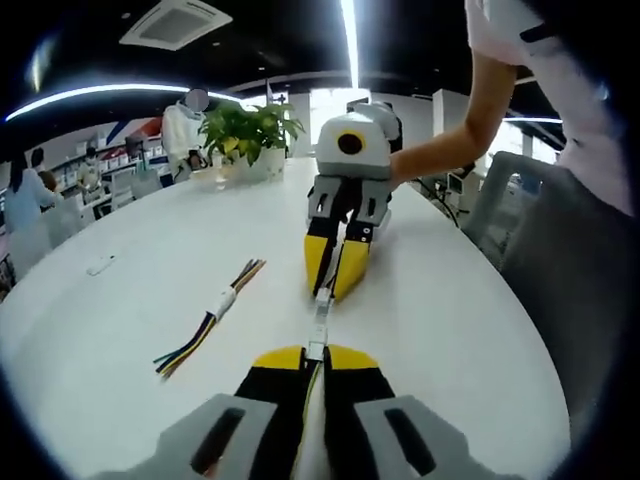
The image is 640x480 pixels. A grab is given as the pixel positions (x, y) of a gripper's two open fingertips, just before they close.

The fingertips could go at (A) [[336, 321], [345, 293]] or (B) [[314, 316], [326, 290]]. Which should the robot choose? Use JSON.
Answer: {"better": "B", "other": "slips"}

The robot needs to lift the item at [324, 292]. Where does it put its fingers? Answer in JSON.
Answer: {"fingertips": [[306, 320], [332, 286]]}

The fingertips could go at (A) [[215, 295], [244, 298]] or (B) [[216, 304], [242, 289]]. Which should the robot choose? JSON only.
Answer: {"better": "A", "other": "too_narrow"}

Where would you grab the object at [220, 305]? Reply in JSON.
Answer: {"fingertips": [[216, 294], [245, 299]]}

